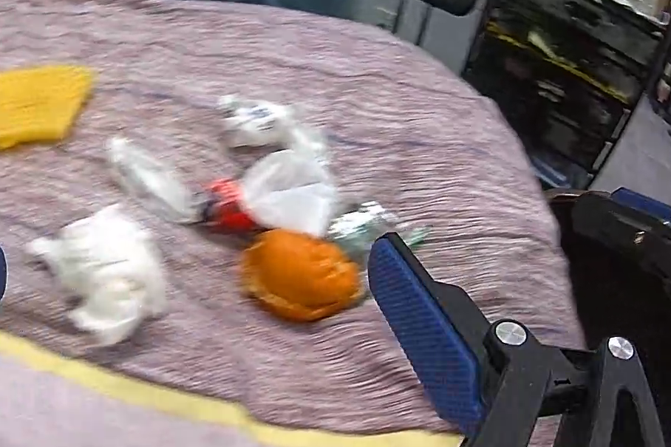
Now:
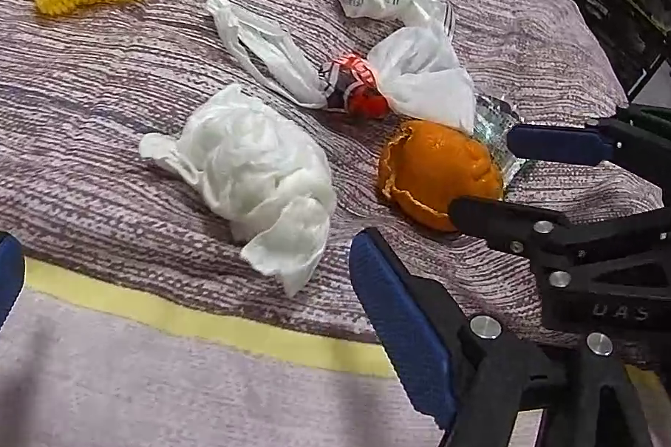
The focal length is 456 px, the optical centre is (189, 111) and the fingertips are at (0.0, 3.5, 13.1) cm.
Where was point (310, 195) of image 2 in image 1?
[123, 280]
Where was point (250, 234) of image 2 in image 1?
[87, 305]
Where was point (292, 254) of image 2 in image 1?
[107, 318]
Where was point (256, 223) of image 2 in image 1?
[89, 298]
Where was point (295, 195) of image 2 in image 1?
[111, 279]
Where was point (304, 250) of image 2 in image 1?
[116, 317]
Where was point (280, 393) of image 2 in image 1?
[97, 413]
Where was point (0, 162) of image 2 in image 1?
out of view
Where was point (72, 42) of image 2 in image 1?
[10, 171]
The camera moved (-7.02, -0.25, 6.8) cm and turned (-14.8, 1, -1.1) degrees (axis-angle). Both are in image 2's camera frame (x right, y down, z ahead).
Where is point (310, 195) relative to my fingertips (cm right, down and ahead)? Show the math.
Match in image 1: (123, 280)
Lens distortion: small
Corrected for the turn = (123, 280) rotated by (14.8, -1, 1.1) degrees = (117, 154)
Parallax in x = 117 - 310 = -193 px
Pixels from centre = 117 - 189 = -72 px
Depth = (focal length · move right - pixels from centre · move ahead) / parallax = (456 · (-7.02) - (-72) · 6.8) / (-193) = (-3201.12 - (-489.6)) / (-193) = -2711.52 / (-193) = 14.0 cm
Right of the camera = (x - centre x) · depth / focal length = (310 - 189) · 14.0 / 456 = 3.7 cm
Down from the camera = (y - centre y) · depth / focal length = (195 - 111) · 14.0 / 456 = 2.6 cm
From the fingertips = (right, down, depth) - fingertips = (3.7, 2.6, 14.0) - (0.0, 3.5, 13.1) = (3.7, -0.9, 0.9) cm
Would the fingertips close on that exact spot? maybe
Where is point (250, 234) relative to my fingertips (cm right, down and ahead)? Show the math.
Match in image 1: (87, 305)
Lens distortion: too large to triangulate
Depth ≈ 13.7 cm
Right of the camera = (x - centre x) · depth / focal length = (250 - 189) · 13.7 / 456 = 1.8 cm
Down from the camera = (y - centre y) · depth / focal length = (234 - 111) · 13.7 / 456 = 3.7 cm
From the fingertips = (right, down, depth) - fingertips = (1.8, 3.7, 13.7) - (0.0, 3.5, 13.1) = (1.8, 0.2, 0.6) cm
Would the fingertips close on that exact spot? maybe
